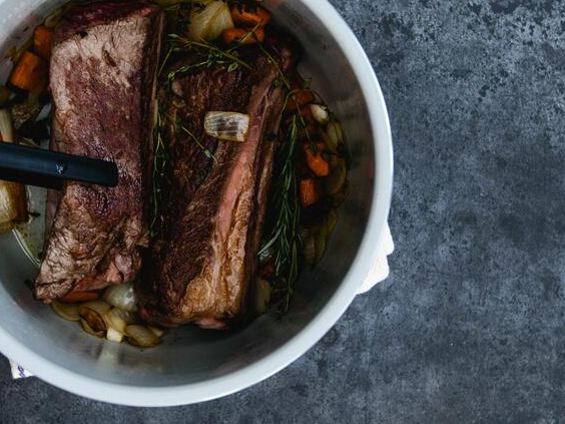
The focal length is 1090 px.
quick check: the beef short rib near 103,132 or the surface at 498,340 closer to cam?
the beef short rib near 103,132
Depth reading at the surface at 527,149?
0.724 m
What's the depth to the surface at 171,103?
0.638 m
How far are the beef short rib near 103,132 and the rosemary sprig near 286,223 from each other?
0.120 m
